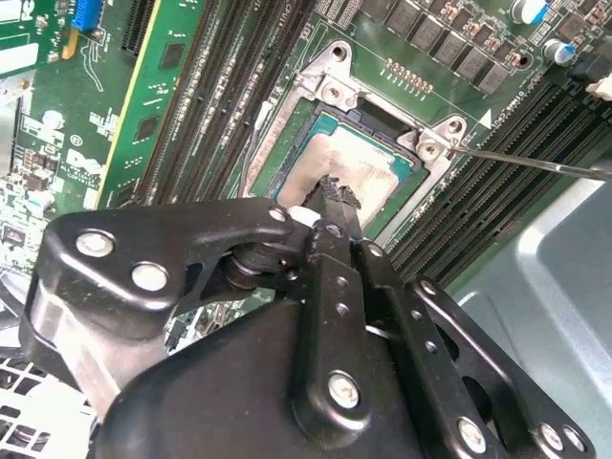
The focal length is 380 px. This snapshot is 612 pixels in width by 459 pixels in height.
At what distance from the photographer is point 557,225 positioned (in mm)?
172

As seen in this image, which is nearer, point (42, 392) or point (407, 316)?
point (407, 316)

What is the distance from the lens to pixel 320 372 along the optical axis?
0.206 feet

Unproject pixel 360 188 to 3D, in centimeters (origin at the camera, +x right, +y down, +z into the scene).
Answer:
(2.5, -1.7, 16.5)

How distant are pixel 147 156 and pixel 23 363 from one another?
0.598 ft

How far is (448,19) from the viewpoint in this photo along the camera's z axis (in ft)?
0.436

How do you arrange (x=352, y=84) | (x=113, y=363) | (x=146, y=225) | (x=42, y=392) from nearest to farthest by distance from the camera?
1. (x=113, y=363)
2. (x=146, y=225)
3. (x=352, y=84)
4. (x=42, y=392)

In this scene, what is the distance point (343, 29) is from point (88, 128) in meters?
0.115

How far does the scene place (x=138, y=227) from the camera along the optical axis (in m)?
0.078

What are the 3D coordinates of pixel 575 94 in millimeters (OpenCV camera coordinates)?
(97, -48, 134)

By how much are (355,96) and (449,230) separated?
8.0 centimetres

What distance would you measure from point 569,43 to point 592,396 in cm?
12.3

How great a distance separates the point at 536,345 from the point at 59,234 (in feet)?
0.553

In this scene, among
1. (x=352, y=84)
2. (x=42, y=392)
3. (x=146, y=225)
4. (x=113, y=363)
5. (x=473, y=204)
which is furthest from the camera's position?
(x=42, y=392)

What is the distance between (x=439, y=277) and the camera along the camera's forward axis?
0.199m

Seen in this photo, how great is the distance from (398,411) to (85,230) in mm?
68

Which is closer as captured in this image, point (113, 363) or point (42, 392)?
point (113, 363)

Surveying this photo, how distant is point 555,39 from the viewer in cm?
13.6

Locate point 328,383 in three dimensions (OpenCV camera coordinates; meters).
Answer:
(0.004, 0.025, 0.061)

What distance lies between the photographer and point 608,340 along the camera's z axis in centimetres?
13.2

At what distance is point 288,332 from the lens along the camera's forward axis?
3.00 inches

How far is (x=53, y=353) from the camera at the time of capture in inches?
2.76
